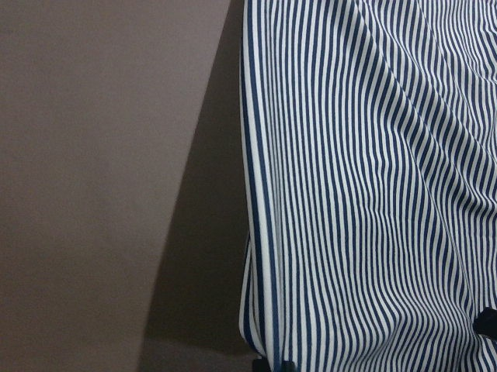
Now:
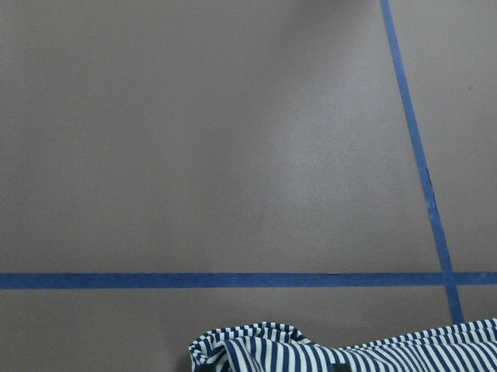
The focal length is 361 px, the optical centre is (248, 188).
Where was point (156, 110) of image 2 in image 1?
out of view
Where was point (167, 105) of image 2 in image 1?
out of view
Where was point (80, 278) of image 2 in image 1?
out of view
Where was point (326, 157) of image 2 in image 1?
out of view
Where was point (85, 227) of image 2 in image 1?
out of view
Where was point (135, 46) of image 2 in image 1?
out of view
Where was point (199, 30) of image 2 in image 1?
out of view
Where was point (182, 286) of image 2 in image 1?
out of view
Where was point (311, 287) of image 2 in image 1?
out of view
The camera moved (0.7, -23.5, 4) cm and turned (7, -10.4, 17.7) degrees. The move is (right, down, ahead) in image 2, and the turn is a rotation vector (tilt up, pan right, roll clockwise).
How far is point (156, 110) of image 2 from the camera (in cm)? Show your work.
Match in image 1: out of view, so can't triangulate
Depth by eye: about 29.2 cm
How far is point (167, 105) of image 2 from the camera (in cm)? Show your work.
Match in image 1: out of view, so can't triangulate
Depth by eye: about 29.5 cm
